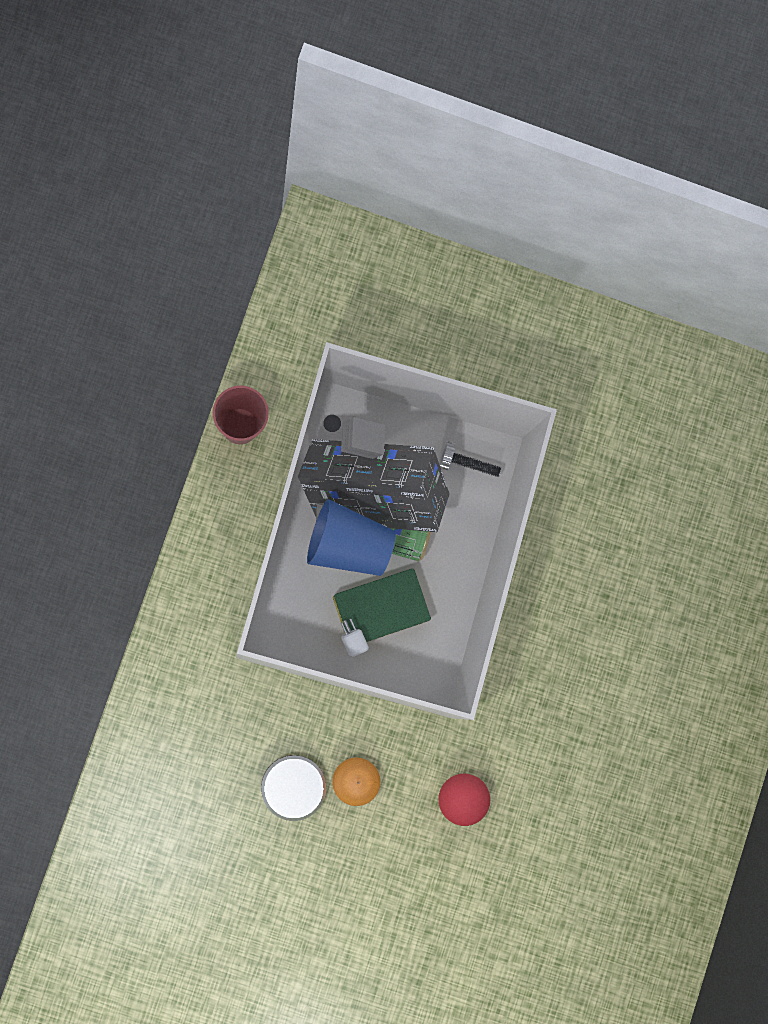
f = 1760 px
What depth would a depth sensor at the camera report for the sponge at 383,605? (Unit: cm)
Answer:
233 cm
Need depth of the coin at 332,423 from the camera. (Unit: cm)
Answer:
239 cm
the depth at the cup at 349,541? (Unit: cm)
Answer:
217 cm
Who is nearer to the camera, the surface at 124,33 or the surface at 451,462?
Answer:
The surface at 451,462
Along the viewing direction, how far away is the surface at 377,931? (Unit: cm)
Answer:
233 cm
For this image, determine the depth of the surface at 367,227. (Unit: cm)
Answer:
243 cm
